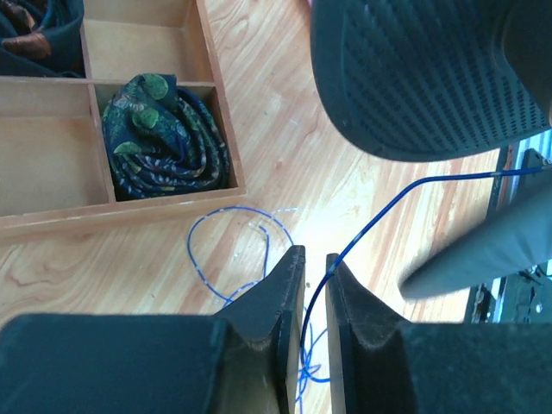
Query: Suppose a fan blew on the dark perforated spool at (424, 103) from the side that faces away from the centre of the picture. Which way would it get pushed, left or right?
Result: left
Query: Suppose the picture is rotated 270 degrees counterclockwise. Is the dark perforated spool at (424, 103) then in the top or bottom half?
Result: bottom
